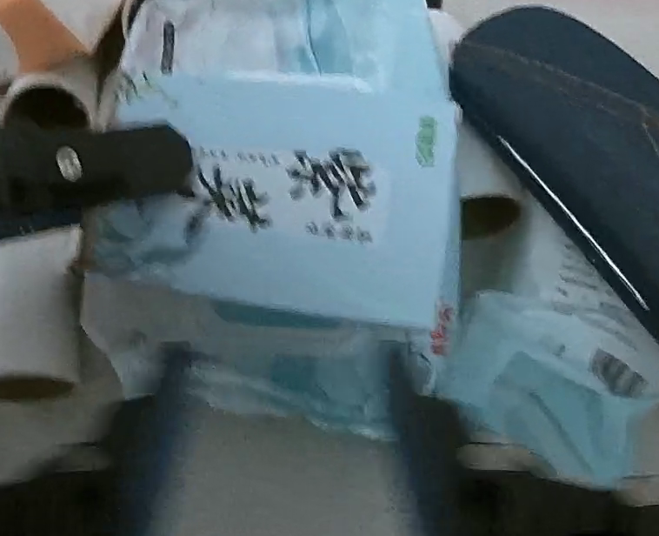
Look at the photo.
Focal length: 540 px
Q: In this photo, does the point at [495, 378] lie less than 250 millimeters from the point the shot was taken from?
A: yes
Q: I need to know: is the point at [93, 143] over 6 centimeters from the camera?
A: yes
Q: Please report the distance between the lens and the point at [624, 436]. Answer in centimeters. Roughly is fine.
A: Close to 16 centimeters.
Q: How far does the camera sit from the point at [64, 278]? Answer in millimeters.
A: I'd estimate 214 millimeters.
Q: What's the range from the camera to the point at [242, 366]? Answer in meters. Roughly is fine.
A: I'd say 0.17 meters.
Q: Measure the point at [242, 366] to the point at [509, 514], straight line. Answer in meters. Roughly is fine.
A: Close to 0.12 meters.
